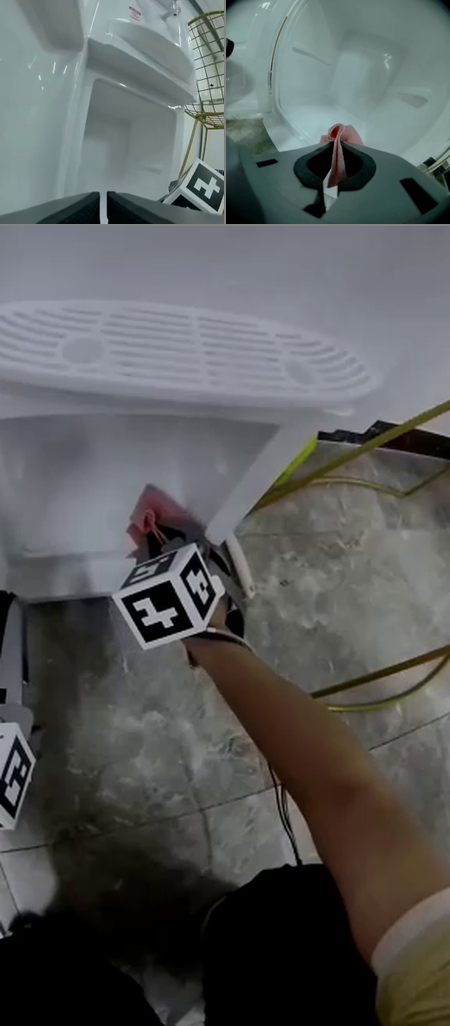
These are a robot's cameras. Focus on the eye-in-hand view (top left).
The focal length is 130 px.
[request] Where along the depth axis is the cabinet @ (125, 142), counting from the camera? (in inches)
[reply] 16.4 in from the camera.
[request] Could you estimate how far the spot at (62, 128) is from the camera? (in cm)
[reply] Estimated at 13.2 cm.
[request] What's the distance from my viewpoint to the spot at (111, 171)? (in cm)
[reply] The depth is 37.4 cm.
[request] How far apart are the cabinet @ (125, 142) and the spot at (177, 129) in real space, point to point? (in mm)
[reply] Just about 171 mm.
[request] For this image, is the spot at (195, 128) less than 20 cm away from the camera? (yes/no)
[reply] No
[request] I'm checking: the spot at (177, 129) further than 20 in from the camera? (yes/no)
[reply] No
